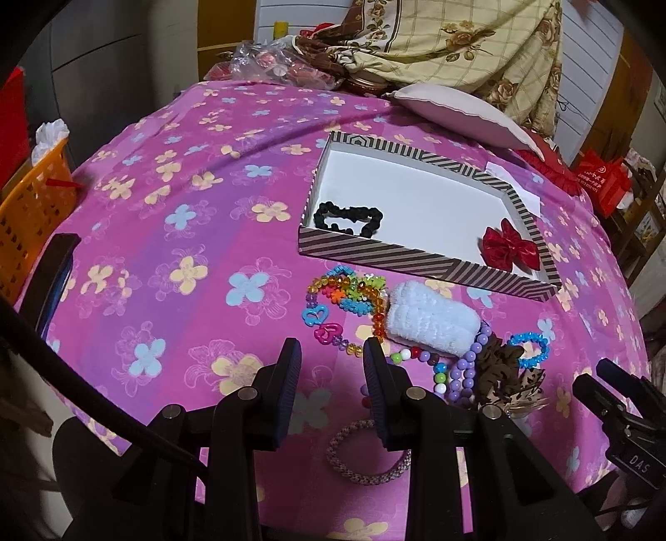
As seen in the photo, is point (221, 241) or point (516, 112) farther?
point (516, 112)

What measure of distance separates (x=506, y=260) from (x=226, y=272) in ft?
1.042

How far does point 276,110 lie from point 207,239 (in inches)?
16.01

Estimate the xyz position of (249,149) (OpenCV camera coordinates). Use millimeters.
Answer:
(-123, -192, 329)

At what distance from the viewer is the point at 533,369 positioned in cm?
19.2

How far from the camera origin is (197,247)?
0.233m

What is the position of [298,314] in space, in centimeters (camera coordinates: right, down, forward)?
(-2.9, 2.9, 21.0)

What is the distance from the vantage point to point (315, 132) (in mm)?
406

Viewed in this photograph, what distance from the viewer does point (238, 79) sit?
599mm

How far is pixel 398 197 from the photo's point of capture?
0.319m

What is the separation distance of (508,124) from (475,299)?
1.699 feet

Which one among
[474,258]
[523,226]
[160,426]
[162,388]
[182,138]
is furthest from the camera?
[182,138]

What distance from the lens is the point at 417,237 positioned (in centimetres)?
28.0

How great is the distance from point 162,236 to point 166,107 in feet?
1.892

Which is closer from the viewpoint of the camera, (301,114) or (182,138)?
(182,138)

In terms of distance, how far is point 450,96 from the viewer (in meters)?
0.436

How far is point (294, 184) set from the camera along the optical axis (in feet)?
1.018

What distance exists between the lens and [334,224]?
0.817 feet

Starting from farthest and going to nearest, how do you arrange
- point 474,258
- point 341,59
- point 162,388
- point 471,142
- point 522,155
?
point 341,59
point 522,155
point 471,142
point 474,258
point 162,388

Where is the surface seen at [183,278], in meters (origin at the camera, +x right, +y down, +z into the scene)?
(-0.141, -0.001, 0.212)

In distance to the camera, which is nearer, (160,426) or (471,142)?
(160,426)

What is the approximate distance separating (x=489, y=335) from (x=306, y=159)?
32.8 cm

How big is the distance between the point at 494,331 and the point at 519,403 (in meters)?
0.083
